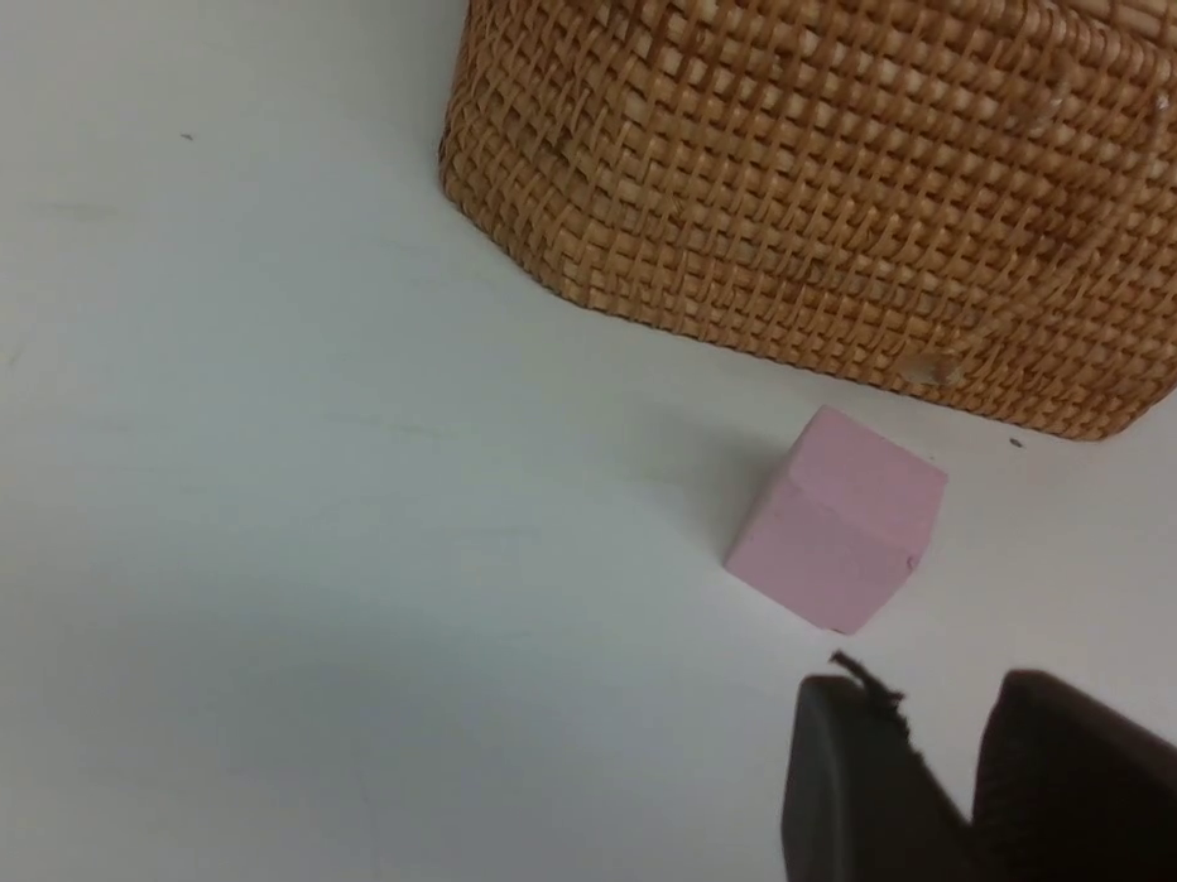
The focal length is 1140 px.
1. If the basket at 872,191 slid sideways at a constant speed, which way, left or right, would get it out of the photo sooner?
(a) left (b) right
b
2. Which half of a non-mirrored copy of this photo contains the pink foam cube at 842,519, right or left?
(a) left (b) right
b
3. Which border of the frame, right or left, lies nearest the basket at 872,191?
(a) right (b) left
a
